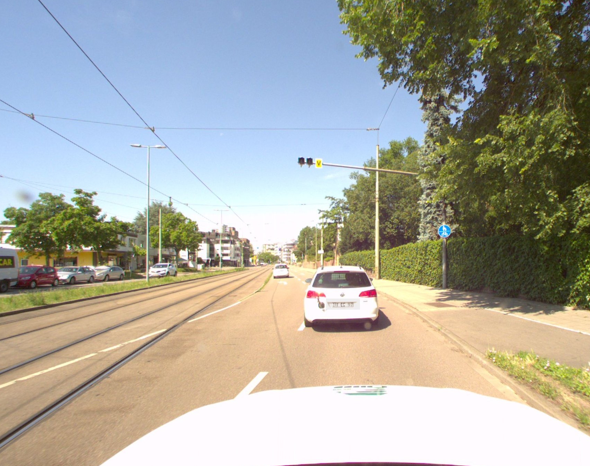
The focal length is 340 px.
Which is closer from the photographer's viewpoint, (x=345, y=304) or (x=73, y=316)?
(x=345, y=304)

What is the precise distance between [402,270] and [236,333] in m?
16.1

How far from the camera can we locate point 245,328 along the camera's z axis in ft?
26.5

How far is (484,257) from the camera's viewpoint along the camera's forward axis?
40.8ft

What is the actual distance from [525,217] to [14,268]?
27.7 metres

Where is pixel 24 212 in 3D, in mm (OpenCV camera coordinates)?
(-28567, -1965, 42814)

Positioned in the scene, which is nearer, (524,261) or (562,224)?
(562,224)

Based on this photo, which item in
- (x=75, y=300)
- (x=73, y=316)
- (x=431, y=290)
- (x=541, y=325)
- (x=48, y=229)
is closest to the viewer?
(x=541, y=325)

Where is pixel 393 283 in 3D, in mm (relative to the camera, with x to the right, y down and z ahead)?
(5945, 2960, 19045)

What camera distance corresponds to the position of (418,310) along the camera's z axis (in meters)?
8.89

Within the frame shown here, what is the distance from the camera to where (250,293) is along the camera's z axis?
1642 cm

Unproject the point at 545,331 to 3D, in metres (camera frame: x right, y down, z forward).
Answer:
(4.78, 1.84, 5.52)

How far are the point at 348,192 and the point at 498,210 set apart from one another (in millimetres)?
34400

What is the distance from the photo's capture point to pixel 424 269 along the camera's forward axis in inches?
697

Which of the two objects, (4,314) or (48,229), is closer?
(4,314)

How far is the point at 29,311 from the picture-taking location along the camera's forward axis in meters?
12.2

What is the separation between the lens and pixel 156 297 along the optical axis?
1647 cm

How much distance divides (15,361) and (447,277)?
15.0 metres

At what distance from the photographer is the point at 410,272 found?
19.6 metres

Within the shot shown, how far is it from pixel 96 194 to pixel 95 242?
5.58 metres

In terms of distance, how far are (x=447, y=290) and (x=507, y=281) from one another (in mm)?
3271

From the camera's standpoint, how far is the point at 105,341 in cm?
722

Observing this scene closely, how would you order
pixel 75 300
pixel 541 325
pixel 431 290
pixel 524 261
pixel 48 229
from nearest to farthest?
pixel 541 325 < pixel 524 261 < pixel 431 290 < pixel 75 300 < pixel 48 229
